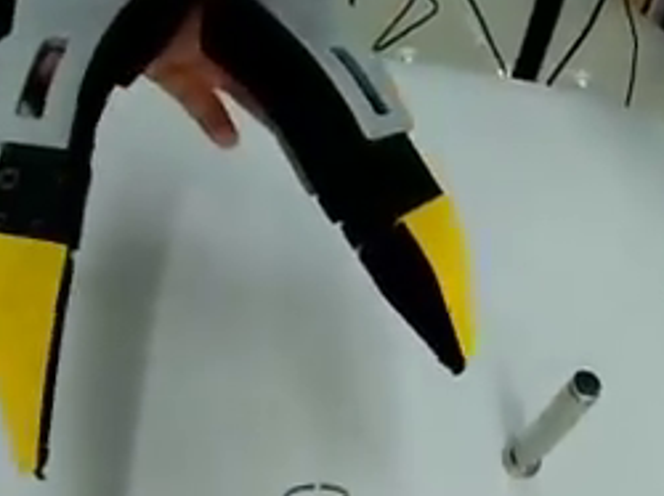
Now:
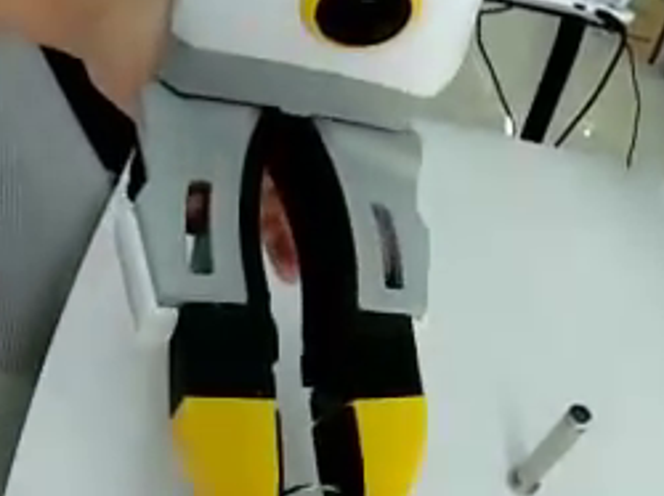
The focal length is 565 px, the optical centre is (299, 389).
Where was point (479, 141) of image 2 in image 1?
[469, 83]
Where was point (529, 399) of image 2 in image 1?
[528, 362]
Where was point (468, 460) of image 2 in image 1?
[462, 433]
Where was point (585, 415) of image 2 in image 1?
[593, 383]
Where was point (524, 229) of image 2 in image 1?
[519, 174]
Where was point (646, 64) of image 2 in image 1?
[639, 12]
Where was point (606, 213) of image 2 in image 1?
[607, 157]
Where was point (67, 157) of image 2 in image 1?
hidden
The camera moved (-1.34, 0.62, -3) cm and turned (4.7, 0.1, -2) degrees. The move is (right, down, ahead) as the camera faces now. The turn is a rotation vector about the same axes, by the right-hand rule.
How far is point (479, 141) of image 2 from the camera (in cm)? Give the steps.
Match in image 1: (469, 83)
Lens distortion: too large to triangulate
Estimated depth ≈ 45.3 cm
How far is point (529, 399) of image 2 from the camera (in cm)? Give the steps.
Match in image 1: (528, 362)
Lens distortion: too large to triangulate
Estimated depth ≈ 28.0 cm
